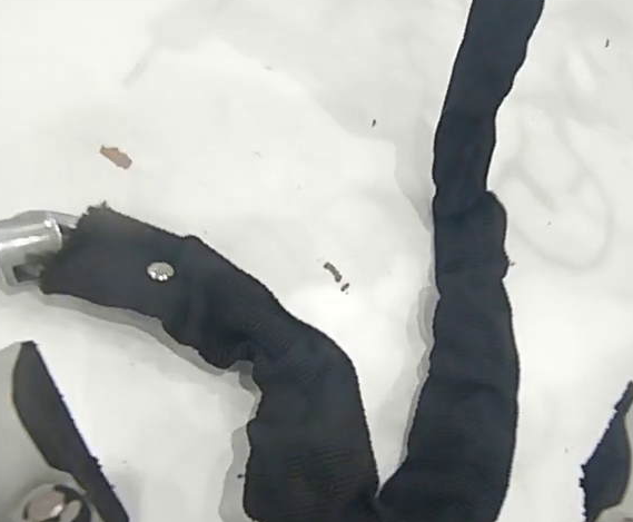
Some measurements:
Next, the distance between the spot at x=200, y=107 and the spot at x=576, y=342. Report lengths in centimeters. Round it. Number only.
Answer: 18
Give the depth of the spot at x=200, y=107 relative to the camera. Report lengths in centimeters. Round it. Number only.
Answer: 21
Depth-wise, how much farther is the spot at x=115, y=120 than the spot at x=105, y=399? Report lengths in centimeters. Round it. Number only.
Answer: 5
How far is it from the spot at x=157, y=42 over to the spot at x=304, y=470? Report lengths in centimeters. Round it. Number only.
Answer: 17
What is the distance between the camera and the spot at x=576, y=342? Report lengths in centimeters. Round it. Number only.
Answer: 22
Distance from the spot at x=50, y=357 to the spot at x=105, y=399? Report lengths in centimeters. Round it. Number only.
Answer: 2
